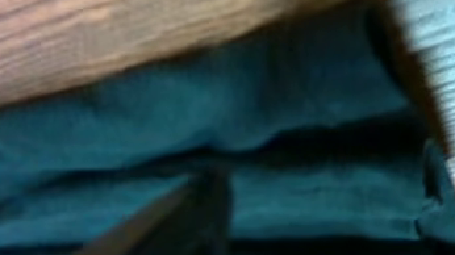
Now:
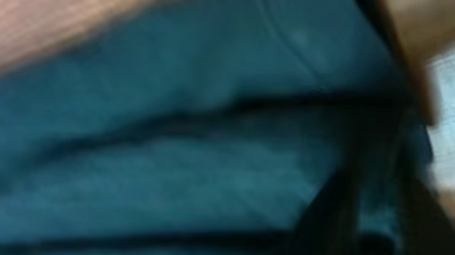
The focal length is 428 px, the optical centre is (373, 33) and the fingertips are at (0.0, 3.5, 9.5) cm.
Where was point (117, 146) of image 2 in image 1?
[138, 180]
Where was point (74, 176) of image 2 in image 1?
[90, 203]
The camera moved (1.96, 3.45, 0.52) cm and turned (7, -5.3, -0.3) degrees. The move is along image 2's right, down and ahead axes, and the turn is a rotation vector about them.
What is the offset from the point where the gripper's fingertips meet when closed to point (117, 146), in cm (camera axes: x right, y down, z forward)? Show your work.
Match in image 1: (138, 180)
Lens distortion: small
Without the rotation = (138, 180) rotated by (-7, 5.3, 0.3) degrees = (176, 232)
Disparity in y = 232 − 146 = 86 px
Pixels from centre = 232 − 33 = 199 px
Depth = (focal length × move down − pixels from centre × move ahead) / disparity = (428 × 3.45 − 199 × 0.52) / 86 = (1476.6 − 103.48) / 86 = 1373.12 / 86 = 16.0 cm
Right of the camera ≈ -9.7 cm
Down from the camera ≈ 4.3 cm
Offset = (right, down, depth) − fingertips = (-9.7, 4.3, 16.0) − (0.0, 3.5, 9.5) = (-9.7, 0.8, 6.5) cm
Between the fingers? no
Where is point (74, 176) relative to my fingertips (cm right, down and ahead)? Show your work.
Match in image 1: (90, 203)
Lens distortion: small
Without the rotation = (90, 203) rotated by (-7, 5.3, 0.3) degrees = (129, 254)
Disparity in y = 254 − 176 = 78 px
Pixels from centre = 254 − 33 = 221 px
Depth = (focal length × move down − pixels from centre × move ahead) / disparity = (428 × 3.45 − 221 × 0.52) / 78 = (1476.6 − 114.92) / 78 = 1361.68 / 78 = 17.5 cm
Right of the camera ≈ -12.4 cm
Down from the camera ≈ 5.9 cm
Offset = (right, down, depth) − fingertips = (-12.4, 5.9, 17.5) − (0.0, 3.5, 9.5) = (-12.4, 2.4, 8.0) cm
Between the fingers? no
